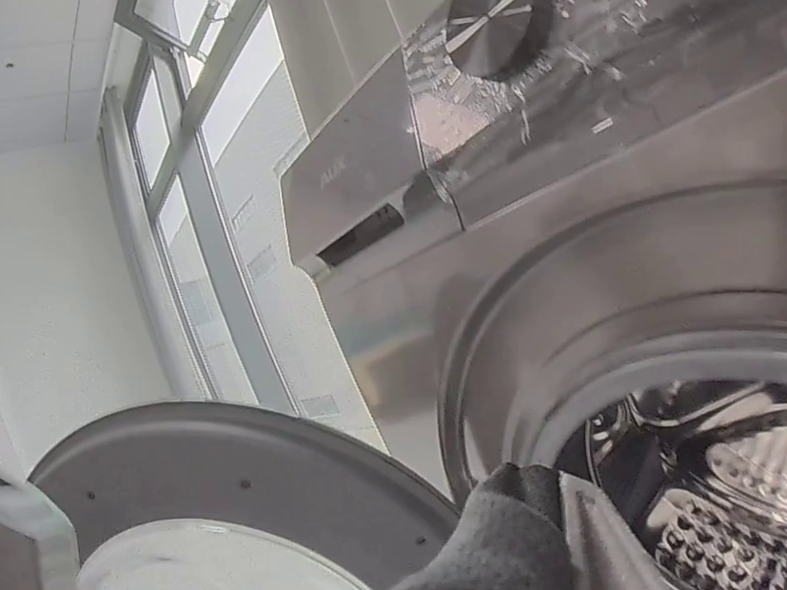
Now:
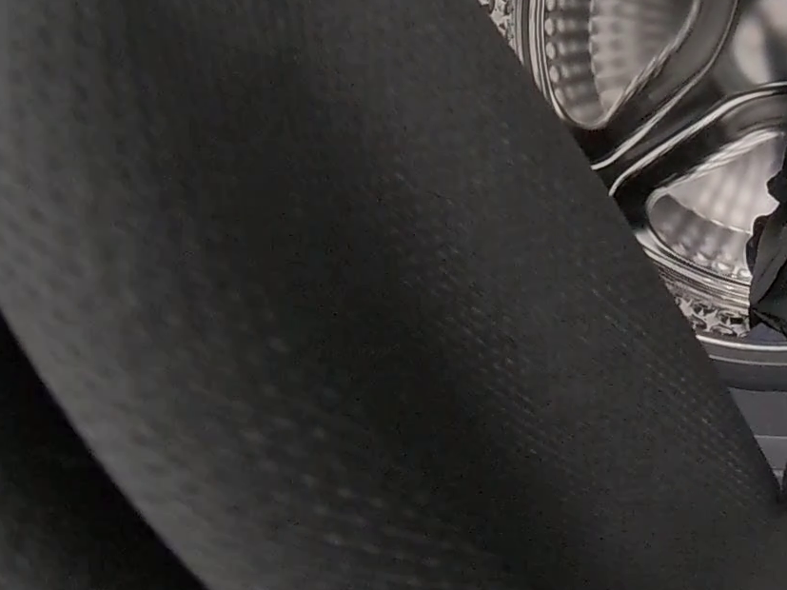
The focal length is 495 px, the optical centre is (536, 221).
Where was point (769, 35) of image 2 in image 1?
out of view
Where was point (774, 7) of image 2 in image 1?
out of view
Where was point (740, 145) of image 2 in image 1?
out of view
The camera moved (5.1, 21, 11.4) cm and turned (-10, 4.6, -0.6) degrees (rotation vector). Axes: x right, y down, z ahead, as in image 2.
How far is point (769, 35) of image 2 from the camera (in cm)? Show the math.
Same point in image 1: out of view, so can't triangulate
Depth by eye: about 36.7 cm
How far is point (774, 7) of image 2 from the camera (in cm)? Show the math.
Same point in image 1: out of view, so can't triangulate
Depth by eye: about 35.5 cm
